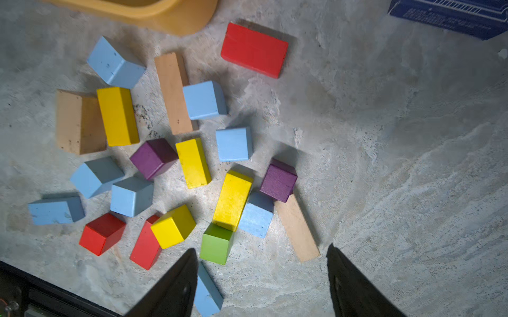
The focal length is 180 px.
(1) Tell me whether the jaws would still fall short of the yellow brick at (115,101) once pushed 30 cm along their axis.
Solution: no
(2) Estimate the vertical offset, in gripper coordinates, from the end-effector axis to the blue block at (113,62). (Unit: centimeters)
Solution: It's 8.7 cm up in the gripper's frame.
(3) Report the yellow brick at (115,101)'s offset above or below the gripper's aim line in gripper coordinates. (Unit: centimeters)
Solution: It's 5.1 cm up.
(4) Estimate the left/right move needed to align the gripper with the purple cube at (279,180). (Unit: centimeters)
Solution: It comes to 1.9 cm to the right.
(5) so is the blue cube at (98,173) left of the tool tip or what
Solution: yes
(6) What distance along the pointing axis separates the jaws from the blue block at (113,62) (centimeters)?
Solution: Around 12.5 cm to go.
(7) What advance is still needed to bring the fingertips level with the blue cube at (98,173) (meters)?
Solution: Approx. 0.104 m.
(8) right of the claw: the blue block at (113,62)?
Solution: no
